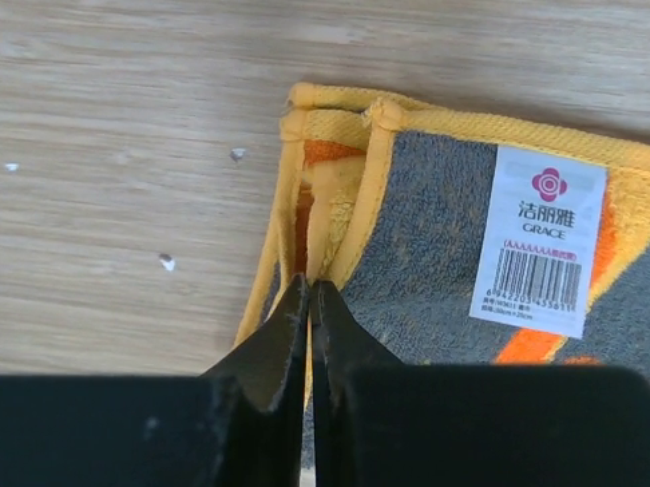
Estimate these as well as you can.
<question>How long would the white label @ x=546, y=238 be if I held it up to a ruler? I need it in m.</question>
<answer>0.053</answer>
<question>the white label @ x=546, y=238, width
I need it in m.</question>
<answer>0.033</answer>
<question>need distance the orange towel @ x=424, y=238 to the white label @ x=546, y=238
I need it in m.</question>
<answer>0.036</answer>
